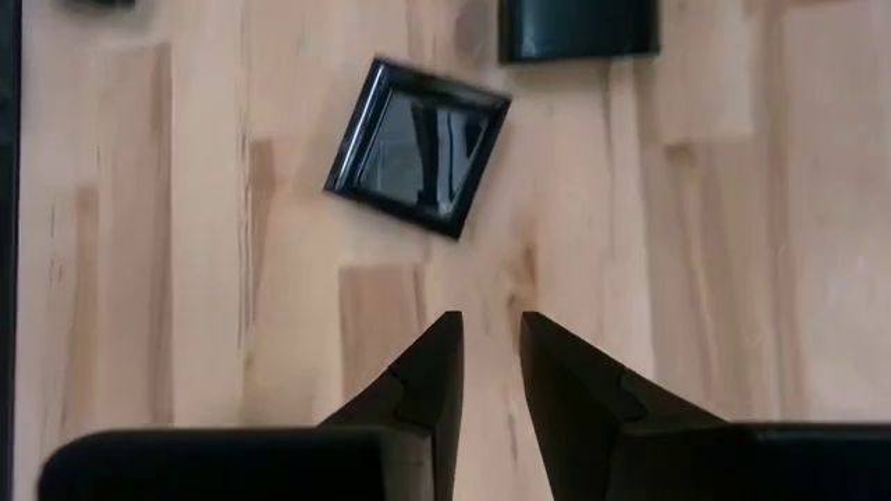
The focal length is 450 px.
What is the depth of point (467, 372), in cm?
19.2
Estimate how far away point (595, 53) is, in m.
0.18
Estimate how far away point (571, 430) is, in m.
0.07
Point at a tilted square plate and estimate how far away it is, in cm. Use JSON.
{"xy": [419, 144], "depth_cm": 19.2}
